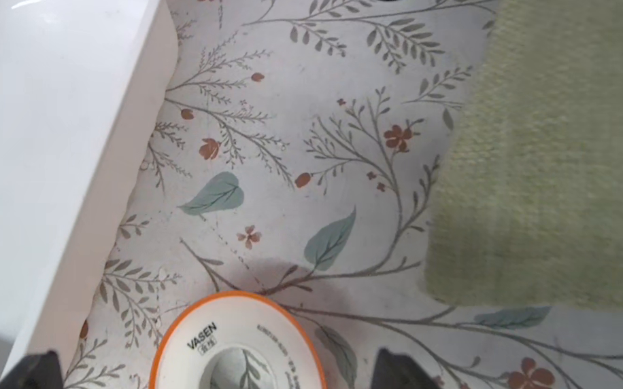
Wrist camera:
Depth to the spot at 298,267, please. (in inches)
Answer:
Approx. 9.0 inches
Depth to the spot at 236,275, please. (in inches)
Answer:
Approx. 8.9 inches
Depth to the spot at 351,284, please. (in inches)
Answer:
Approx. 8.9 inches
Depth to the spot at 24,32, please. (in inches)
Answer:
Approx. 10.3 inches
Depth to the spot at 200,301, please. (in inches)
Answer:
Approx. 8.0 inches
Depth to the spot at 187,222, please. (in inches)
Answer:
Approx. 9.2 inches
